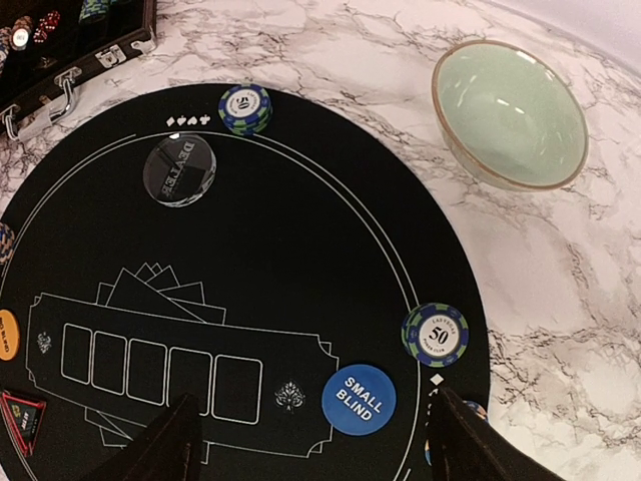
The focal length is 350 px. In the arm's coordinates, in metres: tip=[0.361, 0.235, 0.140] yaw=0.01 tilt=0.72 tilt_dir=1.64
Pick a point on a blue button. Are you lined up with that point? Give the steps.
Blue button: pixel (359, 395)
Going straight down, the gripper lands at: (325, 367)
Offset right in the image ≈ 0.022 m
Offset up in the image ≈ -0.019 m
Image right, in the arm's axes = (cos(yaw), sin(yaw)) = (cos(0.01), sin(0.01)) = (1.000, 0.010)
Image up, in the arm's axes = (-sin(yaw), cos(yaw)) = (-0.010, 1.000)
Move = offset right * image right + offset up * image up = 0.022 * (1.000, 0.010) + (-0.019) * (-0.010, 1.000) = (0.022, -0.019) m
Target = tip + move = (0.361, 0.235) + (0.022, -0.019) = (0.383, 0.216) m
Distance to move = sqrt(0.022^2 + (-0.019)^2) = 0.029 m
Lined up (within 0.02 m)? 0.029 >= 0.02, so no
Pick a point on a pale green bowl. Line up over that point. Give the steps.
Pale green bowl: pixel (513, 122)
Going straight down, the gripper lands at: (325, 367)
Offset right in the image ≈ 0.149 m
Offset up in the image ≈ 0.166 m
Image right, in the arm's axes = (cos(yaw), sin(yaw)) = (cos(0.01), sin(0.01)) = (1.000, 0.010)
Image up, in the arm's axes = (-sin(yaw), cos(yaw)) = (-0.010, 1.000)
Move = offset right * image right + offset up * image up = 0.149 * (1.000, 0.010) + 0.166 * (-0.010, 1.000) = (0.147, 0.167) m
Target = tip + move = (0.361, 0.235) + (0.147, 0.167) = (0.508, 0.402) m
Distance to move = sqrt(0.147^2 + 0.167^2) = 0.222 m
Already lined up (within 0.02 m)? 0.222 >= 0.02, so no
